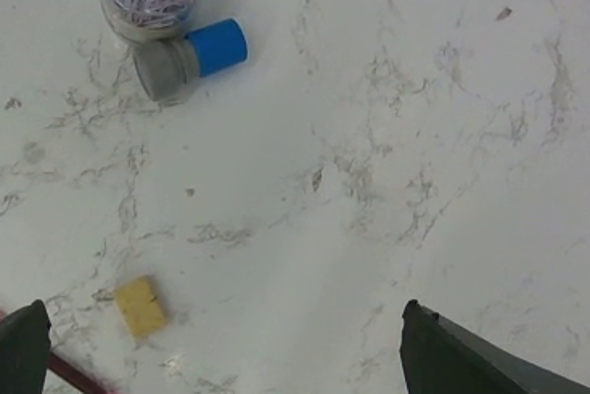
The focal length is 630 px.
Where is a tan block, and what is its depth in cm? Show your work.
Location: (140, 306)
Endpoints: (129, 280), (155, 332)
Apparent span = √((155 - 129)² + (332 - 280)²) = 58 px
Actual span ≈ 3.4 cm
Distance = focal length × actual span / apparent span = 630 × 3.4 / 58 = 36.9 cm
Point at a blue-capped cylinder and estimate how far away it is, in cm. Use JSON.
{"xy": [190, 60], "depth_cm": 36.4}
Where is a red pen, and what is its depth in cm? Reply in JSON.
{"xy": [82, 381], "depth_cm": 36.8}
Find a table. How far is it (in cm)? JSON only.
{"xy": [225, 316], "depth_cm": 38.8}
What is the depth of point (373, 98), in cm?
40.8
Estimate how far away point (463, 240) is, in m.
0.412
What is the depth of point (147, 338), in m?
0.381
